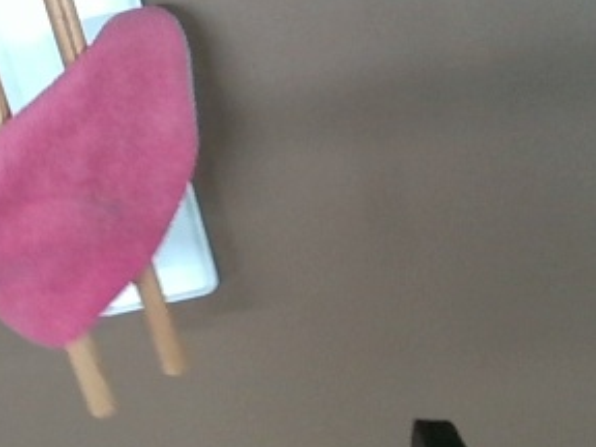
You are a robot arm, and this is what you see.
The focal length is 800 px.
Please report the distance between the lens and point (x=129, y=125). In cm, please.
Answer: The depth is 41.0 cm.
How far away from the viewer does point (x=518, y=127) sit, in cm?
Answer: I'd say 53.4 cm.
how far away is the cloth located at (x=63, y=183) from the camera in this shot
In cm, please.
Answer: 38.7 cm, roughly.
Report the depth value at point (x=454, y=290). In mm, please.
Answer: Looks like 576 mm.
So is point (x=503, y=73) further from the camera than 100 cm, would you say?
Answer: Nope.
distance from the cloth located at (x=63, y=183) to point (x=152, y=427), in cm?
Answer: roughly 27.4 cm
